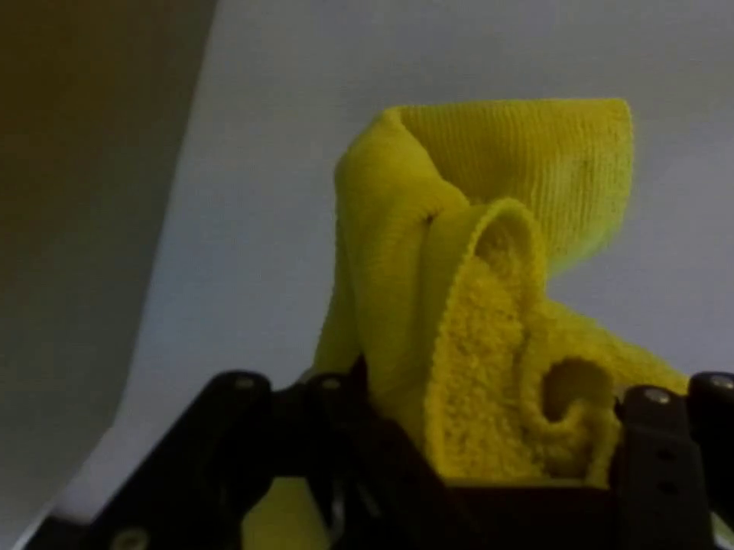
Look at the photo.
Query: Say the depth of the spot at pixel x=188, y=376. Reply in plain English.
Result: Relative to the camera, the spot at pixel x=188, y=376 sits at a depth of 435 mm.
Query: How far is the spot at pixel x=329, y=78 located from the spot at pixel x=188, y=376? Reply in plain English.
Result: The straight-line distance between the spot at pixel x=329, y=78 and the spot at pixel x=188, y=376 is 253 mm.
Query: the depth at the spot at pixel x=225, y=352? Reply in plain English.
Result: The depth at the spot at pixel x=225, y=352 is 421 mm.
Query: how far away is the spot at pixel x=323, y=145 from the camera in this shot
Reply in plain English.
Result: The distance from the camera to the spot at pixel x=323, y=145 comes out to 344 mm.
